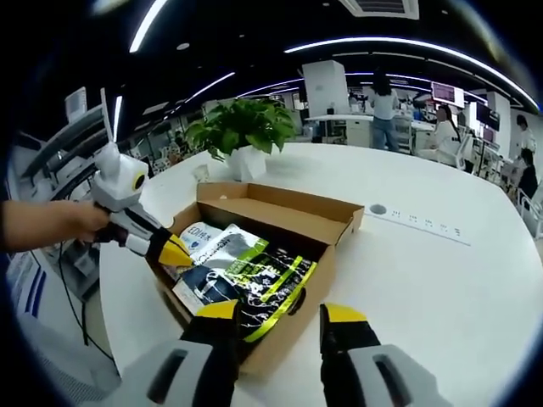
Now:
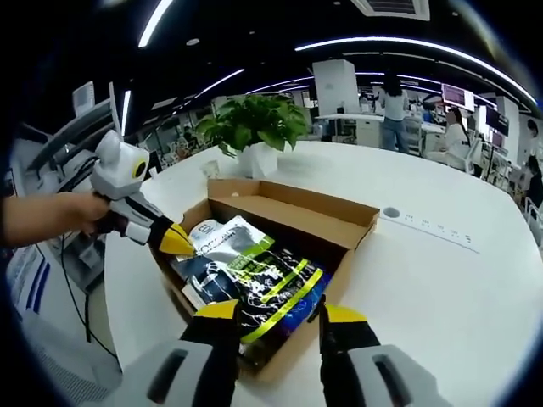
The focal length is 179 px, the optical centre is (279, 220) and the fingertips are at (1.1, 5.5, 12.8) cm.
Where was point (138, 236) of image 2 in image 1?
[138, 247]
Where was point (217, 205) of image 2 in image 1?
[206, 208]
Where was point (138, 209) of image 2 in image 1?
[138, 221]
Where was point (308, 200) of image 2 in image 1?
[294, 200]
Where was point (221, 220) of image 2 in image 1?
[211, 222]
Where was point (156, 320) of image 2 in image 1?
[154, 326]
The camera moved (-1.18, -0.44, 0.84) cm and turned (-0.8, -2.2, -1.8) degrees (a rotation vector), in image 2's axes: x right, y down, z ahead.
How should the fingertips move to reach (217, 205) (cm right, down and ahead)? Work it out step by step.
In image 1: (206, 208)
Lens distortion: small
Without the rotation = (206, 208) rotated by (0.8, 2.2, 1.8) degrees = (214, 204)
Shift in x = 214 - 217 = -3 px, too small to triangulate
Estimated depth ≈ 32.7 cm
Right of the camera ≈ -11.8 cm
Down from the camera ≈ -2.8 cm
From the fingertips = (right, down, depth) - fingertips = (-11.8, -2.8, 32.7) - (1.1, 5.5, 12.8) = (-12.9, -8.3, 19.9) cm
Between the fingers? no
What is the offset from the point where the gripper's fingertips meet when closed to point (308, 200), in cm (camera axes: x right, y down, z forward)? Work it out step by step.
In image 1: (294, 200)
Lens distortion: small
Without the rotation = (294, 200) rotated by (0.8, 2.2, 1.8) degrees = (302, 198)
Shift in x = 302 - 308 = -6 px, too small to triangulate
Estimated depth ≈ 37.2 cm
Right of the camera = (x - centre x) * depth / focal length = (308 - 279) * 37.2 / 179 = 6.0 cm
Down from the camera = (y - centre y) * depth / focal length = (200 - 220) * 37.2 / 179 = -4.2 cm
From the fingertips = (right, down, depth) - fingertips = (6.0, -4.2, 37.2) - (1.1, 5.5, 12.8) = (4.9, -9.7, 24.4) cm
Between the fingers? no
